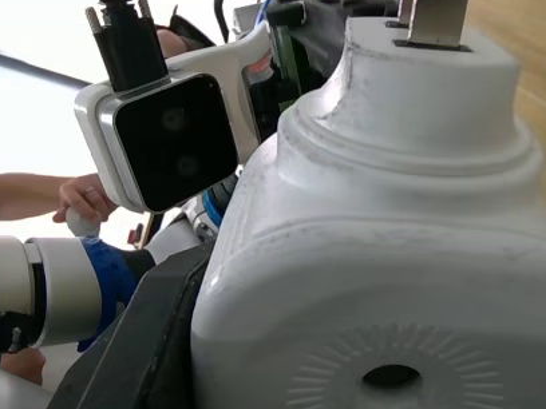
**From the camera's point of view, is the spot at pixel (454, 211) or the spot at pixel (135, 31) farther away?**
spot at pixel (135, 31)

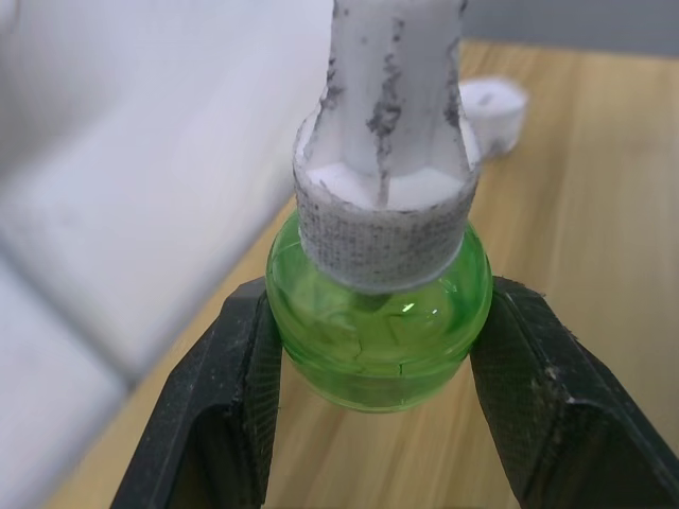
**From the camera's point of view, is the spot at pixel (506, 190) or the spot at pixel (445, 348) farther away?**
spot at pixel (506, 190)

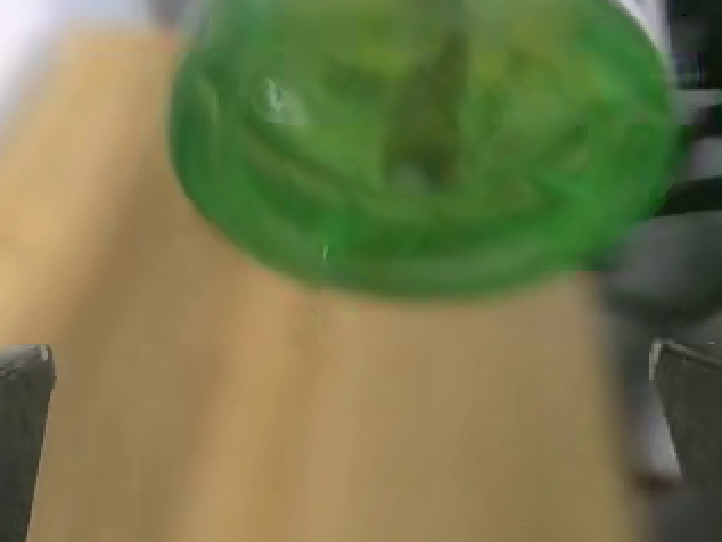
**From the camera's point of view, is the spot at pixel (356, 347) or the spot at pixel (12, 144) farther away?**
spot at pixel (12, 144)

